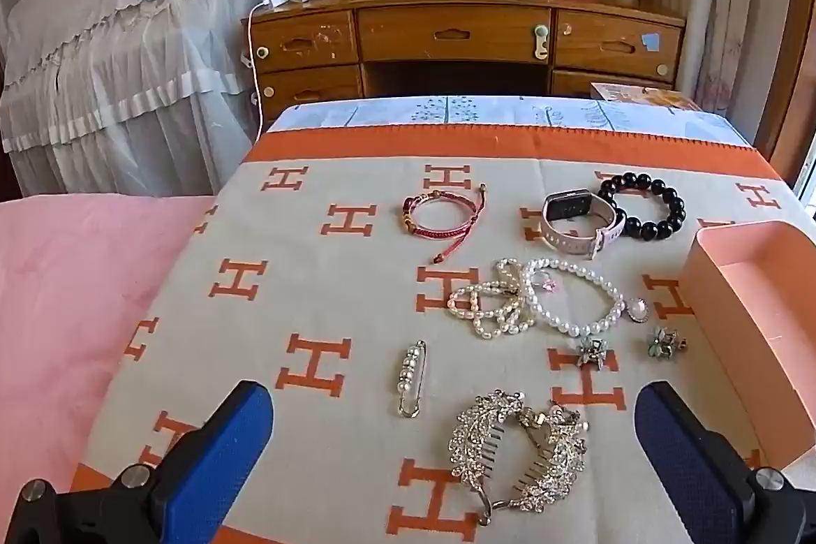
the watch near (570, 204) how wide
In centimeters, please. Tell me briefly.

Side to side, the width of the watch near (570, 204) is about 6.9 cm.

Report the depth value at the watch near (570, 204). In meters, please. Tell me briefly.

Looking through the camera, the watch near (570, 204) is about 0.353 m away.

